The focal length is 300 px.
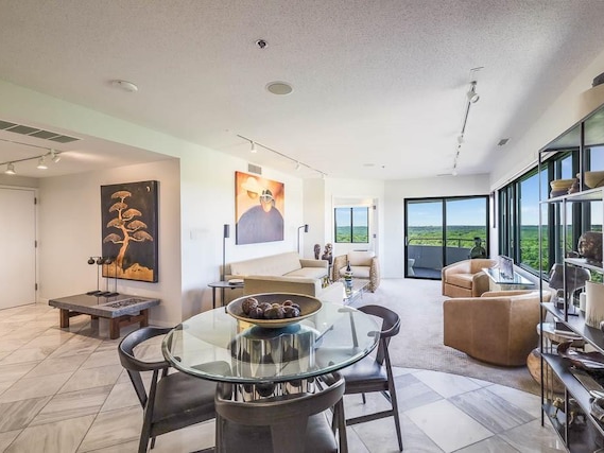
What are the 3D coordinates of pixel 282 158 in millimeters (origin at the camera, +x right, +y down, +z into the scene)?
(-315, -1156, 5178)

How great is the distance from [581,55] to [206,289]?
4.61 m

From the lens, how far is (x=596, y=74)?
1981mm

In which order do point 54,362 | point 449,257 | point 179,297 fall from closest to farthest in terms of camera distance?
point 54,362
point 179,297
point 449,257

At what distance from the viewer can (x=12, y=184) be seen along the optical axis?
18.0ft

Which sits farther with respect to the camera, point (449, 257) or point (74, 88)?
point (449, 257)

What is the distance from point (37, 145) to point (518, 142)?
19.5 feet

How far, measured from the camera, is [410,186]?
7.47 metres

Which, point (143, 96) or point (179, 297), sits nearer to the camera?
point (143, 96)

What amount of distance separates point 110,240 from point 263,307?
3665 mm

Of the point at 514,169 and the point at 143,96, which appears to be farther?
the point at 514,169

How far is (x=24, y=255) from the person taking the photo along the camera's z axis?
561 cm

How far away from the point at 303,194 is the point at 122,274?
4.23m

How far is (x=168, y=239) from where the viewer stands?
4.16m

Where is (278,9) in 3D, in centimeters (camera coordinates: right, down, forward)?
(-12, -115, 161)

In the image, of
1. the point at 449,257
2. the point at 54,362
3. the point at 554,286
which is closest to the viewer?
the point at 554,286

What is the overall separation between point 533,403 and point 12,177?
7.81 m

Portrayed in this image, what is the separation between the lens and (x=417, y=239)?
24.9 ft

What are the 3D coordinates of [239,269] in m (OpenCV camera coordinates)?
(-0.95, 0.67, 4.68)

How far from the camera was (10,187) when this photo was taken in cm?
546

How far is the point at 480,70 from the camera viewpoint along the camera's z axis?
2.18 m

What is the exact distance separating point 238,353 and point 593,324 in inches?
74.5

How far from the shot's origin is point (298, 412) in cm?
108
